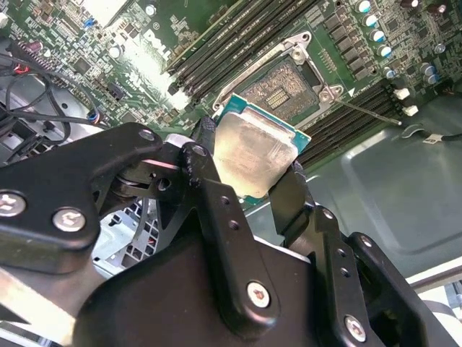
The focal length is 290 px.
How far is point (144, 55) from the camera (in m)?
0.240
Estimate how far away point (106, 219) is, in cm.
23.7
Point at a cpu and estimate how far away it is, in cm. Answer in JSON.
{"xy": [253, 155], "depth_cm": 14.3}
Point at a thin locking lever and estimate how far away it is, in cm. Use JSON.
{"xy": [368, 112], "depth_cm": 26.4}
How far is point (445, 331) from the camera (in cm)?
8.4
